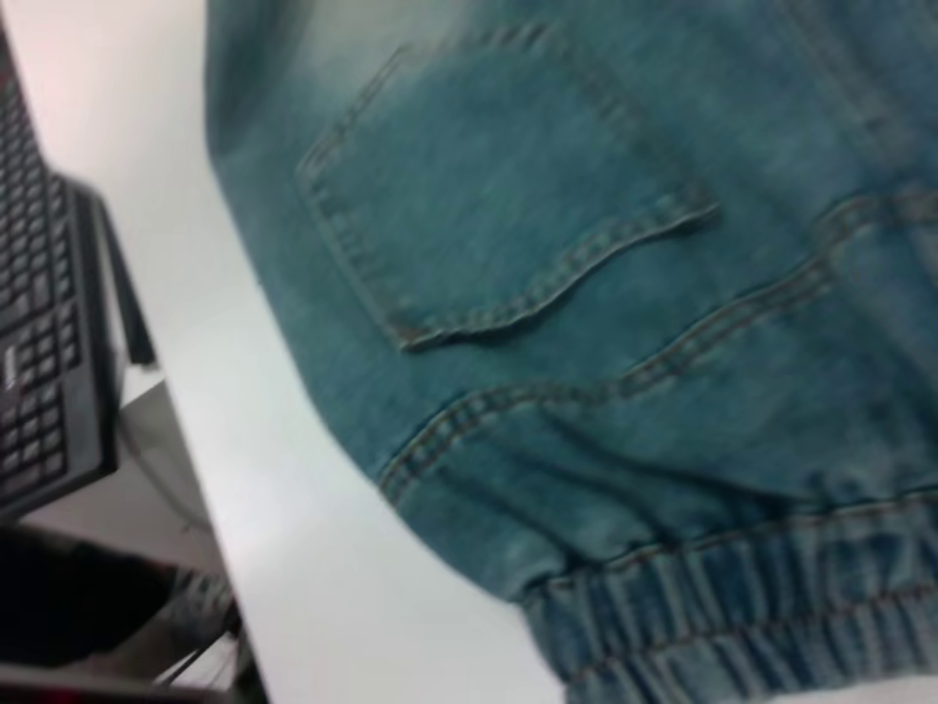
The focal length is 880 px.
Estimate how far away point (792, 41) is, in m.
0.29
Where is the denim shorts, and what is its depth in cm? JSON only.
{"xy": [594, 257], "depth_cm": 28.4}
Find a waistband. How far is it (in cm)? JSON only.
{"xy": [812, 602], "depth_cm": 22.3}
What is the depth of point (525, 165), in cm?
31.1
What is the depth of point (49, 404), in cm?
64.9
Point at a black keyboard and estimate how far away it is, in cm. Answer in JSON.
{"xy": [56, 404], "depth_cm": 64.5}
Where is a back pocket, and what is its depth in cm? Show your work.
Location: (490, 169)
Edges: (336, 254), (625, 95)
Apparent size = √((625 - 336)² + (254 - 95)²) = 330 px
Real size ≈ 11.7 cm
Depth = focal length × real size / apparent size = 880 × 11.7 / 330 = 31.2 cm
